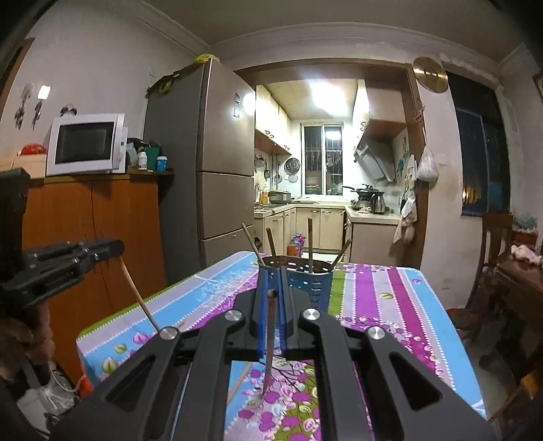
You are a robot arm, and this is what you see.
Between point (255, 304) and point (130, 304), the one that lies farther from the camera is point (130, 304).
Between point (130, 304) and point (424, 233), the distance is 192.5 centimeters.
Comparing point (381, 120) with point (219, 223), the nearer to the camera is point (219, 223).
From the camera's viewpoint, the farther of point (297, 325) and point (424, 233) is point (424, 233).
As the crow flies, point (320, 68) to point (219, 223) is 150.9 centimeters.
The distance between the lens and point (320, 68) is 136.3 centimeters.
